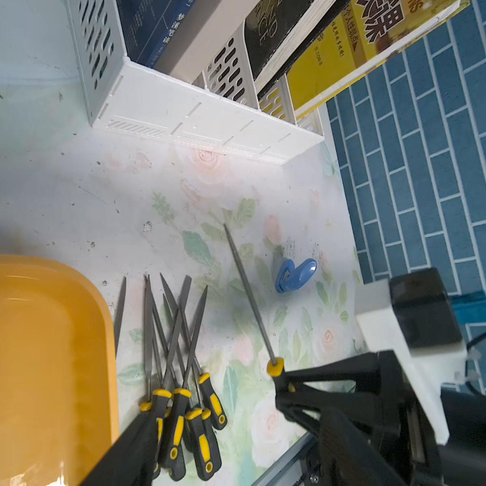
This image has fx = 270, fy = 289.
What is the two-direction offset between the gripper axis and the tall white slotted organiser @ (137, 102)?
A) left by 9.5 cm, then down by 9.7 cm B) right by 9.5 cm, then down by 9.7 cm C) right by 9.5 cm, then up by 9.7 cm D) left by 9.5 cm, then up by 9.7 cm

D

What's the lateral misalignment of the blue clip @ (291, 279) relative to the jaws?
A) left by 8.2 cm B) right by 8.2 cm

B

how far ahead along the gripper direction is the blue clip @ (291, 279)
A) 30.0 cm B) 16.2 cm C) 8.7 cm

A

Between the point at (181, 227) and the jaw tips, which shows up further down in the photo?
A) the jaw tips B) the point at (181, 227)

A

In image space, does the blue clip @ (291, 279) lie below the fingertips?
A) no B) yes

A

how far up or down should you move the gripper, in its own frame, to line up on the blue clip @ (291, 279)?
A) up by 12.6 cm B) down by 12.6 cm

B

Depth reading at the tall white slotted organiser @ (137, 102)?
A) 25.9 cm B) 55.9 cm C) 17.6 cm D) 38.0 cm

A

